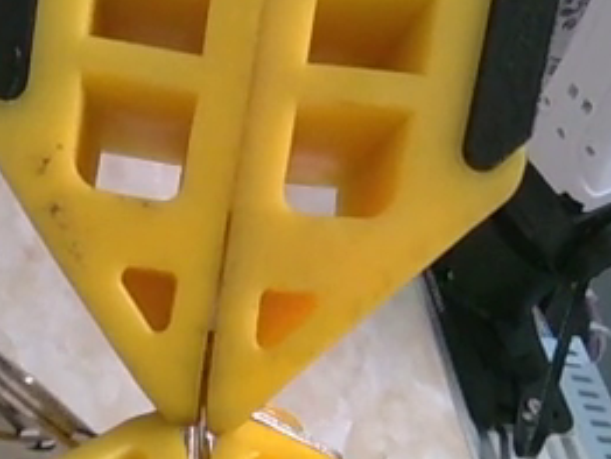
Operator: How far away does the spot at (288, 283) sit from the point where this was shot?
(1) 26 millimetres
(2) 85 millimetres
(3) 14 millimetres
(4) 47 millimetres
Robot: 2
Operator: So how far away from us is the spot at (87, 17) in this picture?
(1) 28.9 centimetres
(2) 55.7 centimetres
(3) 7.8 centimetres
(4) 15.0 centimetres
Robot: 3
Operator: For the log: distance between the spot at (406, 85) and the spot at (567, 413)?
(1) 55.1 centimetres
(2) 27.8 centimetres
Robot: 1
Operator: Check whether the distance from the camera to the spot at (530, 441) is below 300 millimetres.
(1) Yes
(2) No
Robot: 2
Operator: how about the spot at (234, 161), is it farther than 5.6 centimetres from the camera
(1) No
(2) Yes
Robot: 2
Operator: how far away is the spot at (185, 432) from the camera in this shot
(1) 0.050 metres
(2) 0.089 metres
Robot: 2
